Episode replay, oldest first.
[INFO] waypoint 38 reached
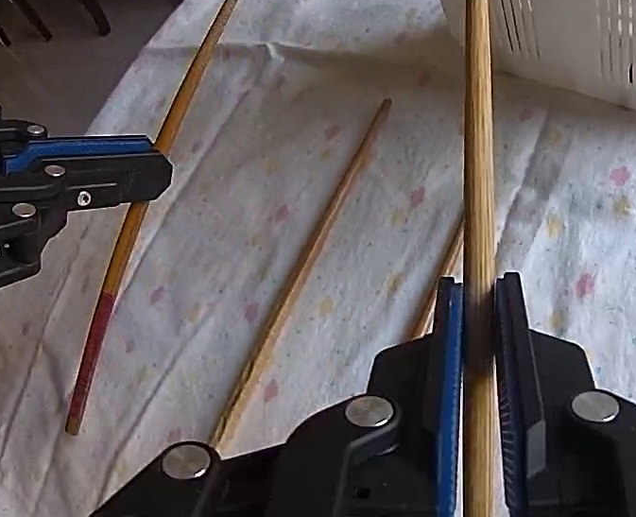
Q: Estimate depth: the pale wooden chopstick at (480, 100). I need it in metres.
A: 0.135
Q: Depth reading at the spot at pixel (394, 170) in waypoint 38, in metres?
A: 0.265
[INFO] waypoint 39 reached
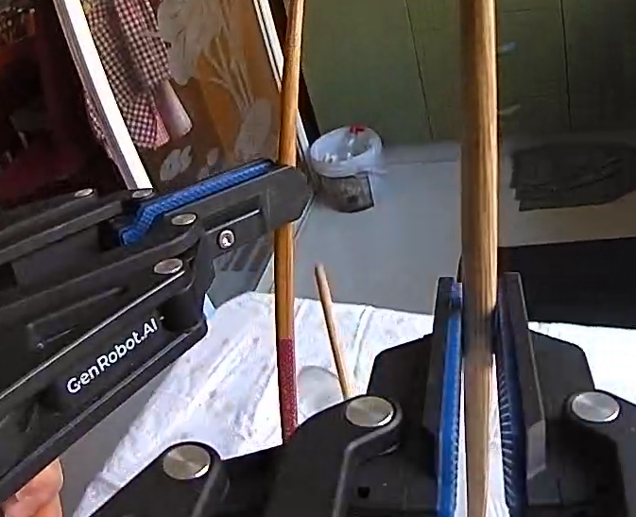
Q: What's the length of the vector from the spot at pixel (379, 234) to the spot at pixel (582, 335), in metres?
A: 1.366
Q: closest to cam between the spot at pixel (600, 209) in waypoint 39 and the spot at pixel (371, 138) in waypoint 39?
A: spot at pixel (600, 209) in waypoint 39
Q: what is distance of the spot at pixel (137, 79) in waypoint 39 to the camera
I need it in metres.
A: 1.206
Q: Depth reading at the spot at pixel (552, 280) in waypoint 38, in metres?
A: 0.212
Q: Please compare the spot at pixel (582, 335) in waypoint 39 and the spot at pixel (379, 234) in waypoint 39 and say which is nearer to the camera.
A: spot at pixel (582, 335) in waypoint 39
